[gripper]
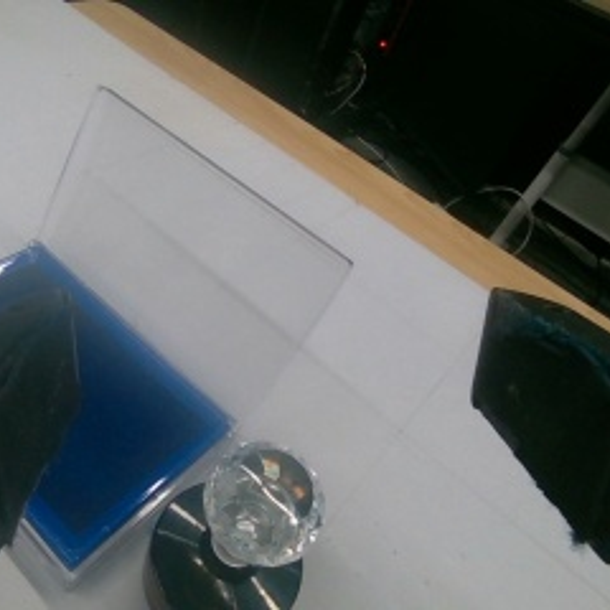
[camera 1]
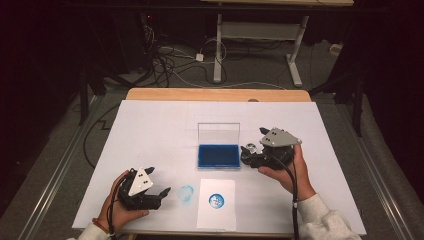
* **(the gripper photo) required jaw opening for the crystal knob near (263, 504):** 3.3 cm
